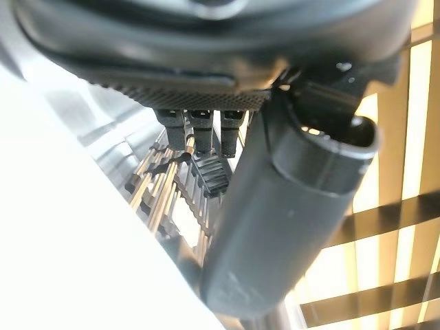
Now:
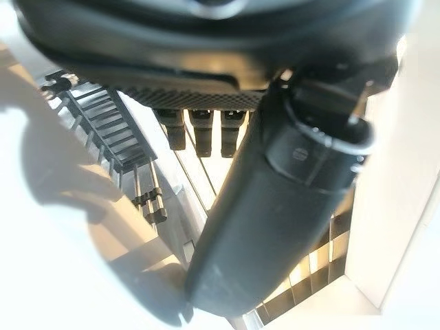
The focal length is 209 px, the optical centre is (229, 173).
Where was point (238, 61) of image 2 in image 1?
moved
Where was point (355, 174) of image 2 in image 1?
on the gripper
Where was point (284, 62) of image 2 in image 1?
on the gripper
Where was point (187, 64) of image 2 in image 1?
moved
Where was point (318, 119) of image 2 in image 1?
on the gripper
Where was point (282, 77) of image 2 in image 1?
moved
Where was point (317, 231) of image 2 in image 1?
on the gripper
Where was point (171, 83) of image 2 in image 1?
on the gripper
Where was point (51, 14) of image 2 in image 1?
on the gripper
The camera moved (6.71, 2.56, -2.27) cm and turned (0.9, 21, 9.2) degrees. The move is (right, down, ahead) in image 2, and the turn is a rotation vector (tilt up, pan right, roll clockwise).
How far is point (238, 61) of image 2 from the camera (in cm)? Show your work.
Match in image 1: it moved, so can't triangulate
Depth by eye ≈ 5.5 cm
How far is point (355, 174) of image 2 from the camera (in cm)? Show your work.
Match in image 1: it moves with the camera, so can't triangulate
Depth by eye ≈ 5.4 cm
